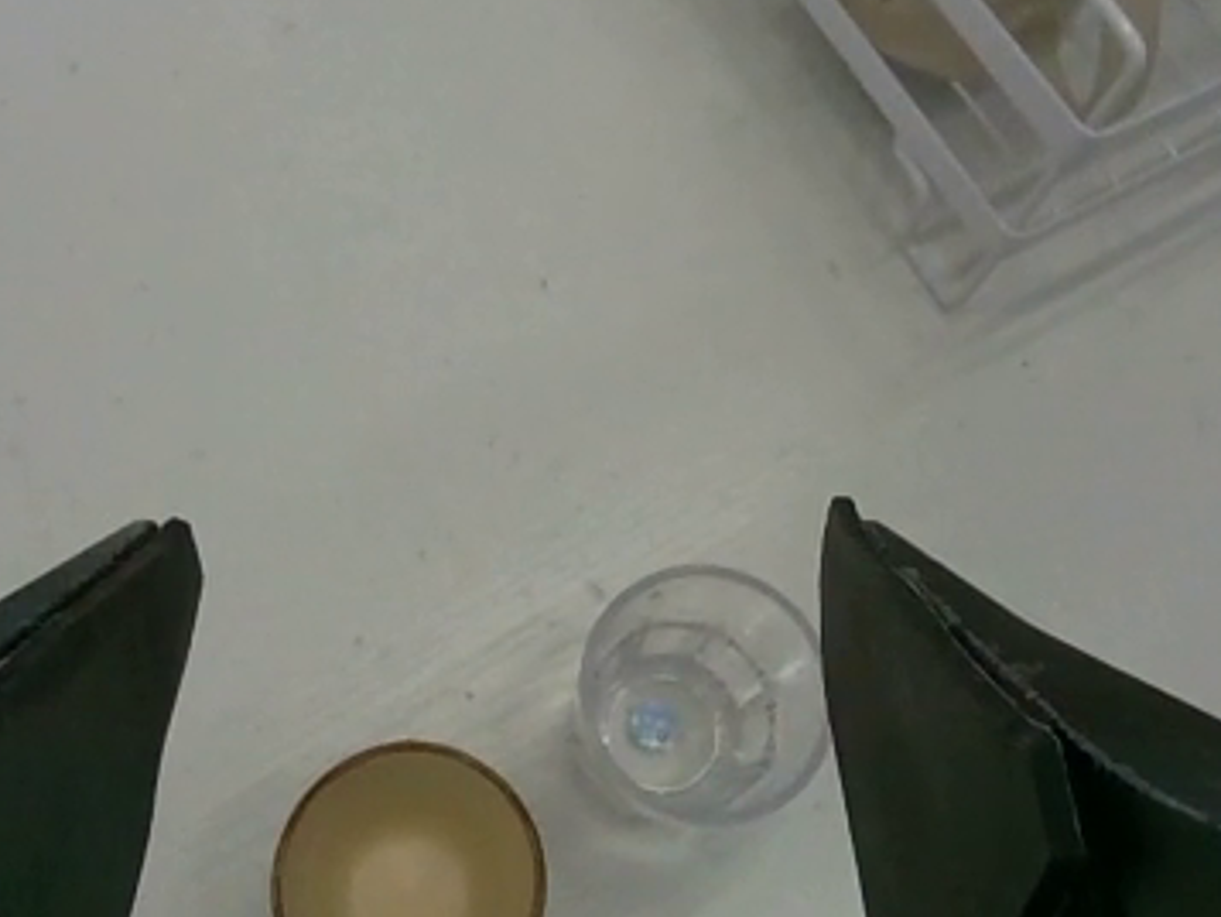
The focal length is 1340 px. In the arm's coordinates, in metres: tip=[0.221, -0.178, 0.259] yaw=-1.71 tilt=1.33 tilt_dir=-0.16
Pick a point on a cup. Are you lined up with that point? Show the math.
Cup: pixel (412, 887)
Where the gripper would land, going straight down: (445, 873)
Error right in the image ≈ -0.008 m
Error up in the image ≈ -0.003 m
Image right, in the arm's axes = (cos(yaw), sin(yaw)) = (cos(-1.71), sin(-1.71)) = (-0.139, -0.990)
Image up, in the arm's axes = (-sin(yaw), cos(yaw)) = (0.990, -0.139)
Move = error right × image right + error up × image up = -0.008 × (-0.139, -0.990) + (-0.003) × (0.990, -0.139) = (-0.002, 0.008) m
Goal = tip + move = (0.221, -0.178) + (-0.002, 0.008) = (0.219, -0.170) m
Distance to move = √((-0.002)² + 0.008²) = 0.008 m
Lined up (within 0.02 m)? 0.008 < 0.02, so yes
